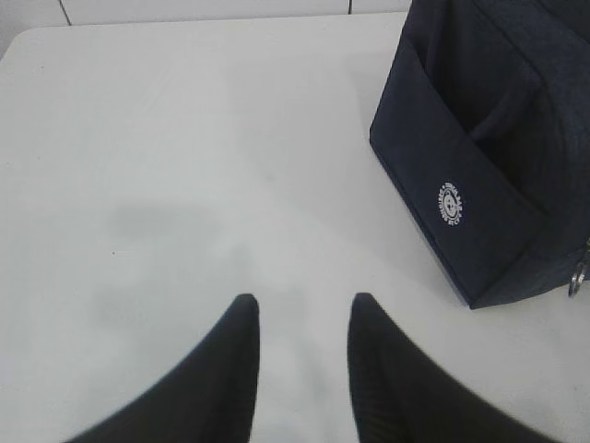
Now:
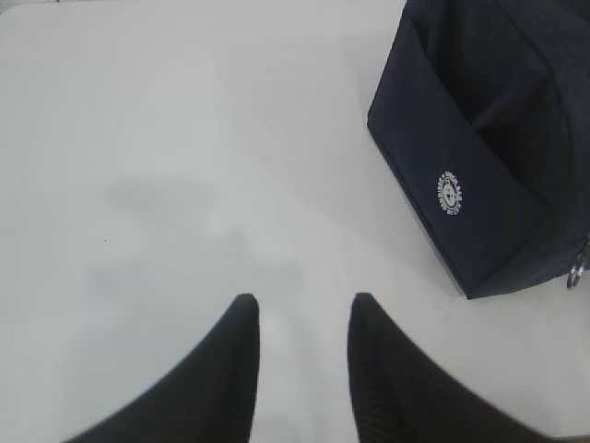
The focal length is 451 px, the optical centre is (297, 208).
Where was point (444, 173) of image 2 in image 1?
[445, 185]
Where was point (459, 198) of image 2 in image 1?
[459, 208]
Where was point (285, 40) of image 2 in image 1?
[288, 60]
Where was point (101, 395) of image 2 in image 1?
[108, 403]
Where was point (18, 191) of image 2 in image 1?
[30, 205]
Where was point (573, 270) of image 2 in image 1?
[574, 279]
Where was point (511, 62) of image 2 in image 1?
[505, 74]
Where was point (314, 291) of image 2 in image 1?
[318, 301]
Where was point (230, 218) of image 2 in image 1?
[235, 230]
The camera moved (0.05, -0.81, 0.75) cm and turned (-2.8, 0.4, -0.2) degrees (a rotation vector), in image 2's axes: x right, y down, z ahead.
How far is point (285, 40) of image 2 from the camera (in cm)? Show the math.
Match in image 1: (288, 60)
Lens distortion: small
Corrected for the turn = (288, 60) rotated by (2.8, -0.4, 0.2) degrees = (285, 35)
Shift in y = 35 - 40 = -5 px, too small to triangulate
Depth: about 51.0 cm
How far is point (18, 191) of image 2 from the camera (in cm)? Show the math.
Match in image 1: (30, 205)
Lens distortion: small
Corrected for the turn = (30, 205) rotated by (2.8, -0.4, 0.2) degrees = (25, 182)
Shift in y = 182 - 191 = -9 px, too small to triangulate
Depth: about 37.4 cm
